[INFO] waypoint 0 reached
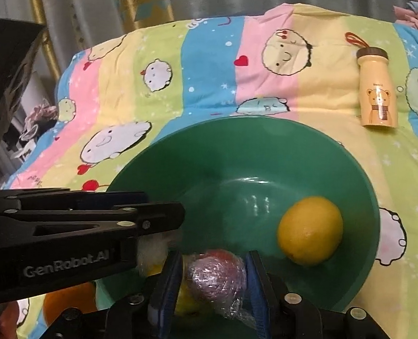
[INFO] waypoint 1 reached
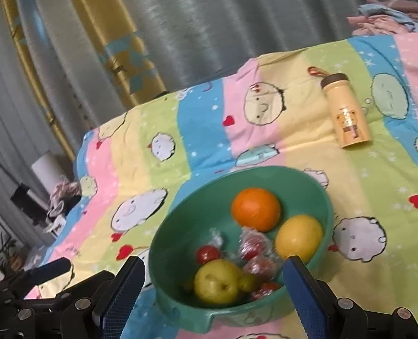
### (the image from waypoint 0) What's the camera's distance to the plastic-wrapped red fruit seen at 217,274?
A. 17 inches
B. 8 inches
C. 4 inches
C

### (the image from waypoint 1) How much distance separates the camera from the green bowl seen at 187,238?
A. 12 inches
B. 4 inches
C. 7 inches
A

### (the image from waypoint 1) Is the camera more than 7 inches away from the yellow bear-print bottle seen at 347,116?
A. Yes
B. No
A

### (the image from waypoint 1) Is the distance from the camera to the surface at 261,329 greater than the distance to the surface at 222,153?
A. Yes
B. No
B

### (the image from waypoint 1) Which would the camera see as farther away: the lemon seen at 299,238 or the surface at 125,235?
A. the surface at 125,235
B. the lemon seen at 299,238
A

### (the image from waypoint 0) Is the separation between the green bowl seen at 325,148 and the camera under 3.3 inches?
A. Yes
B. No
B

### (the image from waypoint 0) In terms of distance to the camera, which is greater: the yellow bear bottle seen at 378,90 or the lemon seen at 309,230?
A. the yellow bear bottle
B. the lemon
A

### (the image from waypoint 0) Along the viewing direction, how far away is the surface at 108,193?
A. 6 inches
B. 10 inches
A

